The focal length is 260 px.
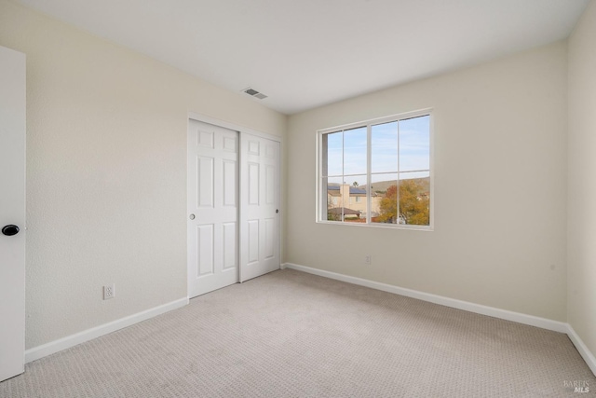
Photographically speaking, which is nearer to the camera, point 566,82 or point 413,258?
point 566,82

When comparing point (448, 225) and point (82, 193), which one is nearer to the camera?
point (82, 193)

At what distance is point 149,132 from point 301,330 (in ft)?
7.82

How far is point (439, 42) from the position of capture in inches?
89.3

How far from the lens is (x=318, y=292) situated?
127 inches

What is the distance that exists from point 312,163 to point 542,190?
2.63m

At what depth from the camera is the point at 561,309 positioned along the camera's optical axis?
2.27 m

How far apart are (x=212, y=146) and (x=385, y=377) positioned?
115 inches

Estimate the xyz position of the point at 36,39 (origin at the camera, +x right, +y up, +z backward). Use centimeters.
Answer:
(-195, 119, -192)

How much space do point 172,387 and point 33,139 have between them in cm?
201

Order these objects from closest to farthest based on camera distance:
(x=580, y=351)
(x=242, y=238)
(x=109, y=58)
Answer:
(x=580, y=351), (x=109, y=58), (x=242, y=238)

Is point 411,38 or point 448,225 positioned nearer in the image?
point 411,38

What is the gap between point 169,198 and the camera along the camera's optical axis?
273 centimetres

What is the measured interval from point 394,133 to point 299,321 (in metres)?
2.47

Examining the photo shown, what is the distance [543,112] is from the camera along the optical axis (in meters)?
2.32

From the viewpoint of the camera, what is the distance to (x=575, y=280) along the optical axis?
208cm

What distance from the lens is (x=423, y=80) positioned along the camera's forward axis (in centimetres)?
297

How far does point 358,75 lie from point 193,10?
1.75 meters

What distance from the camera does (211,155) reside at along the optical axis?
3.25m

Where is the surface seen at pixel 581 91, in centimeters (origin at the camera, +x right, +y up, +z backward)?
(216, 81, -196)

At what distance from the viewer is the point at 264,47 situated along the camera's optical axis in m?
2.37

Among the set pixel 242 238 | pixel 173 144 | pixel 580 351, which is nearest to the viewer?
pixel 580 351

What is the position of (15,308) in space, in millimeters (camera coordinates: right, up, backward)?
(-1876, -729, -1711)
